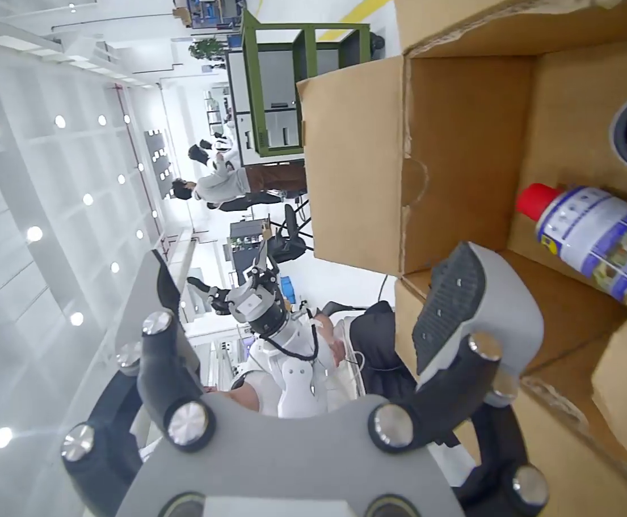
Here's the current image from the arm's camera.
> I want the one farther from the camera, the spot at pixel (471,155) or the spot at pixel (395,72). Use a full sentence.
Of the spot at pixel (471,155) and the spot at pixel (395,72), the one sitting further away is the spot at pixel (471,155).
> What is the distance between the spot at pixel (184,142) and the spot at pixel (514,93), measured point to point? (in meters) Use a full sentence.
The distance of the spot at pixel (184,142) from the spot at pixel (514,93) is about 7.028 m.
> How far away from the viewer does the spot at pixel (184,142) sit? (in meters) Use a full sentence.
From the look of it, the spot at pixel (184,142) is 5.951 m from the camera.
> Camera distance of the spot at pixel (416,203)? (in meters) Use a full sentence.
The distance between the lens and the spot at pixel (416,203) is 0.286 m.
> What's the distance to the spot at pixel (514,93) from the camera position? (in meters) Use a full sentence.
The camera depth at the spot at pixel (514,93) is 0.265 m.
